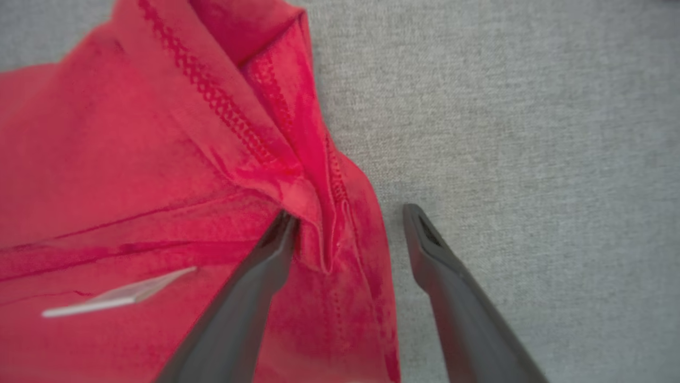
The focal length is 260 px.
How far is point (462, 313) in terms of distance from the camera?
6.4cm

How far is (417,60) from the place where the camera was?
0.098 meters

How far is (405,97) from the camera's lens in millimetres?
98

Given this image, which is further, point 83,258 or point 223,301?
point 83,258

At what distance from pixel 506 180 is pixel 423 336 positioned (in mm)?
72

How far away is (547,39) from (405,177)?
7.7cm

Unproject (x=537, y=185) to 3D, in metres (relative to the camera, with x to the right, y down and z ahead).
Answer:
(0.078, -0.001, 0.101)

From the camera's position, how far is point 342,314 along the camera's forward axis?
0.338 feet

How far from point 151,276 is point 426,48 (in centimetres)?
14.1

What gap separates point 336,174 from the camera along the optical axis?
0.096 metres

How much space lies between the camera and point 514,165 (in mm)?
100

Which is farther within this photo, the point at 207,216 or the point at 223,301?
the point at 207,216

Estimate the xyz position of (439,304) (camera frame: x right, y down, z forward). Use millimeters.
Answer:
(29, 32, 73)

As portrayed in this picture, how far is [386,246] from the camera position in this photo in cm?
10.2

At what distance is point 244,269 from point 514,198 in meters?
0.102

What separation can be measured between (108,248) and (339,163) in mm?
100

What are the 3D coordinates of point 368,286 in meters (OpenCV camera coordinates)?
(0.012, 0.038, 0.103)

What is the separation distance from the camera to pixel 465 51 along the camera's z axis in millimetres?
97

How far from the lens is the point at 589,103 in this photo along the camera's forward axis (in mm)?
98

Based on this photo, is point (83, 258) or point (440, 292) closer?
point (440, 292)

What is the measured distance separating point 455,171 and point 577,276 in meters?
0.070
